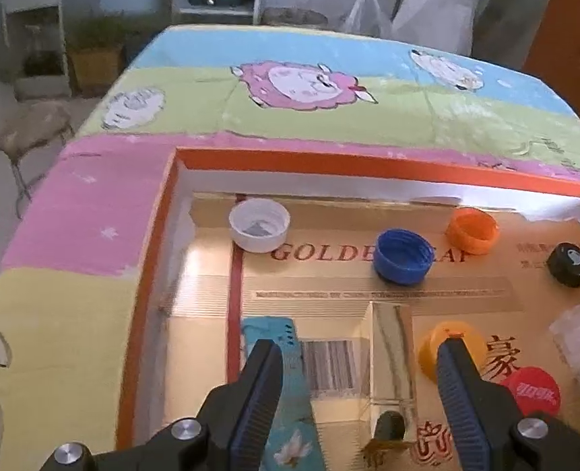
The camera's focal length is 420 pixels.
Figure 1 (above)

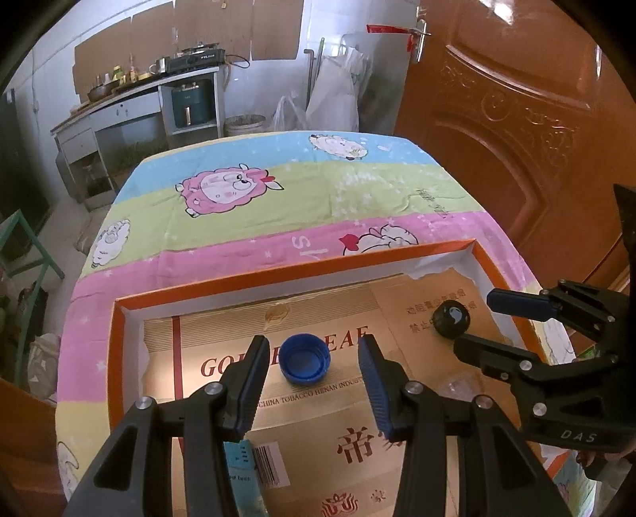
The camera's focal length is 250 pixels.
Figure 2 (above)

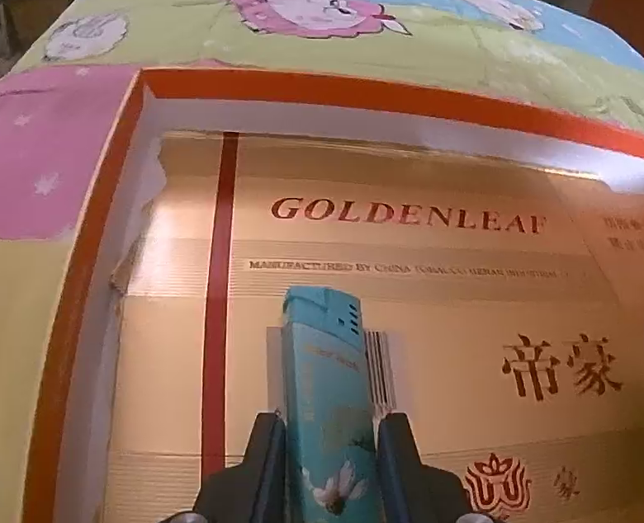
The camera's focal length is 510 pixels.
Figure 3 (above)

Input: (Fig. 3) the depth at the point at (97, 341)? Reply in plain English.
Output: 13.1 cm.
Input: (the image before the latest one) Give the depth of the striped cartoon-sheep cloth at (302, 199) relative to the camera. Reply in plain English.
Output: Estimated at 25.3 cm.
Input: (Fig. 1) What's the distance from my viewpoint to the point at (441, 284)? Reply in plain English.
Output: Somewhere near 20.4 cm.
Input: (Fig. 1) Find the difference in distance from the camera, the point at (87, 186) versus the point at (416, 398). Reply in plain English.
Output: By about 8.0 cm.
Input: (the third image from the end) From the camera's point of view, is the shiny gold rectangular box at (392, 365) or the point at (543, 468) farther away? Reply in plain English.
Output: I think the shiny gold rectangular box at (392, 365).
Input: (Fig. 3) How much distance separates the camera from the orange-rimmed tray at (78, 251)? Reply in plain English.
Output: It's about 12.3 cm away.
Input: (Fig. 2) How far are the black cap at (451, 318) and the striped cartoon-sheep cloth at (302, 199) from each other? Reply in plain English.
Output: Close to 18.7 cm.
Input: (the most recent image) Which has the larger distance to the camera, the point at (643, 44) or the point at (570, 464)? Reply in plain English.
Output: The point at (643, 44) is further.
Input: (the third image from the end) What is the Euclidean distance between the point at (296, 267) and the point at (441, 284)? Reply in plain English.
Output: Close to 7.6 cm.
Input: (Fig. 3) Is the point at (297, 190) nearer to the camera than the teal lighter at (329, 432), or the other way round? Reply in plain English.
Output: The closer one is the teal lighter at (329, 432).
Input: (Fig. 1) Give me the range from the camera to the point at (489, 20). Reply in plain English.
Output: About 129.2 cm from the camera.
